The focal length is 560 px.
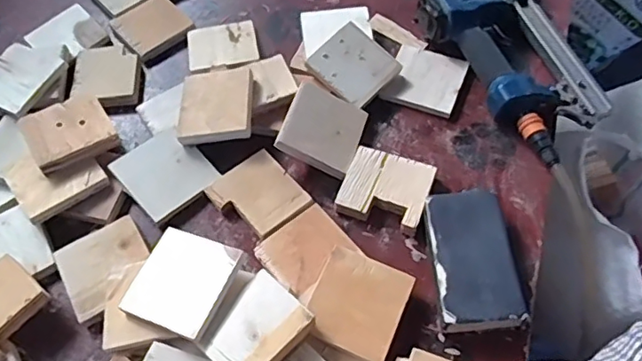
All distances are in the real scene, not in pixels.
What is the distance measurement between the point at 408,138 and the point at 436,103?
0.192 ft

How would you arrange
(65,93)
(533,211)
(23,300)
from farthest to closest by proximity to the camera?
1. (65,93)
2. (533,211)
3. (23,300)

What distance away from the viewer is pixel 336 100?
65.1 cm

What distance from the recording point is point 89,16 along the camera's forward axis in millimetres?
770

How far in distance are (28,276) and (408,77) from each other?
0.479m

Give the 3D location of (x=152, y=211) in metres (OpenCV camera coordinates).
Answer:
(-0.183, 0.034, 0.604)

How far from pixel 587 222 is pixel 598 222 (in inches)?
0.45

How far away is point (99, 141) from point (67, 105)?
73 millimetres

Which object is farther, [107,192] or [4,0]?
[4,0]

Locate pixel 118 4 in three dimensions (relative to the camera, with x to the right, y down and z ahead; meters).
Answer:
(-0.280, -0.243, 0.764)

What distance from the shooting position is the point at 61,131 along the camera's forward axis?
61.7cm

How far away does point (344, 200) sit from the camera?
0.597m

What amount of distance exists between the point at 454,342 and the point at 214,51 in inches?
18.02

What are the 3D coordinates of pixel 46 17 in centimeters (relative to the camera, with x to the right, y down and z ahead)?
(-39.4, -23.4, 79.1)

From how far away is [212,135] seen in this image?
622 mm

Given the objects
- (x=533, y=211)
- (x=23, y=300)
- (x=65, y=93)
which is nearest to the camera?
(x=23, y=300)

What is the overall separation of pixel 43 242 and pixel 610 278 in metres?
0.618

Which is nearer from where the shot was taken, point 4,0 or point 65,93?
point 65,93

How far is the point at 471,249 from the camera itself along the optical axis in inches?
21.32

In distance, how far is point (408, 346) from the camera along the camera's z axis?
1.730ft

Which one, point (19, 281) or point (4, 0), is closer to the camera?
point (19, 281)

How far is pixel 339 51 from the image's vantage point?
681 mm

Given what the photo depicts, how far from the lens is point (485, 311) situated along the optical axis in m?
0.506
